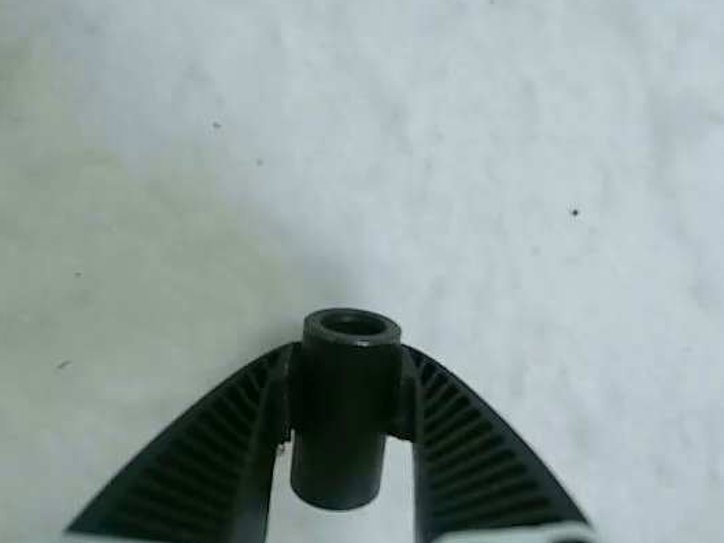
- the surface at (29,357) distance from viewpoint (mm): 136
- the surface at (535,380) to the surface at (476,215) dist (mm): 40
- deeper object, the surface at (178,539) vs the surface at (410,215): surface at (410,215)
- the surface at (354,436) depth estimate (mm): 119
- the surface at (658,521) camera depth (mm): 149
